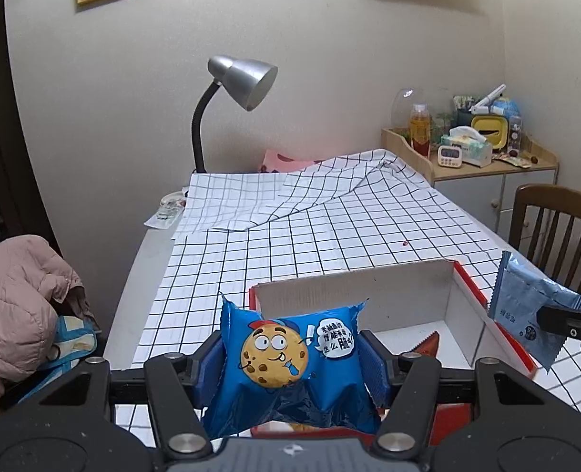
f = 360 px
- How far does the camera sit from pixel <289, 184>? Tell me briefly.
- About 100.7 cm from the camera.
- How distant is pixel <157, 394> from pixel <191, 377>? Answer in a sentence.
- It's about 2.1 cm.
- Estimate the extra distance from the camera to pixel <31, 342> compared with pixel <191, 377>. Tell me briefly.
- Estimated 61.4 cm.
